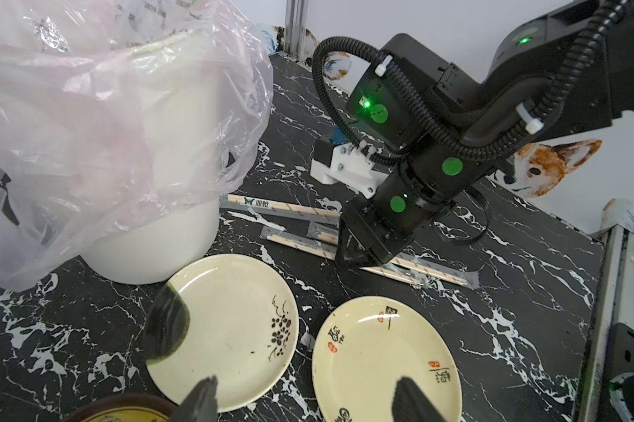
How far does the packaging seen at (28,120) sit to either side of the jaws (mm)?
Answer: Left 147mm.
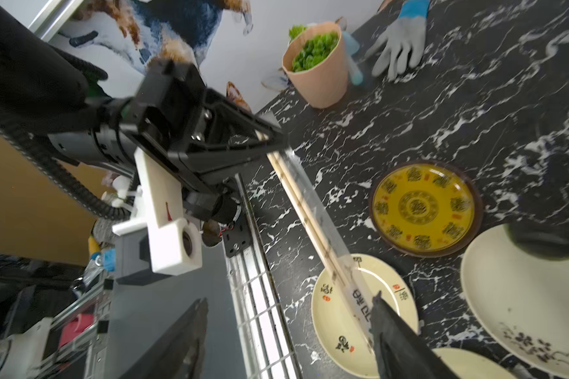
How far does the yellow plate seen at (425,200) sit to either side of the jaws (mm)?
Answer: Right 213mm.
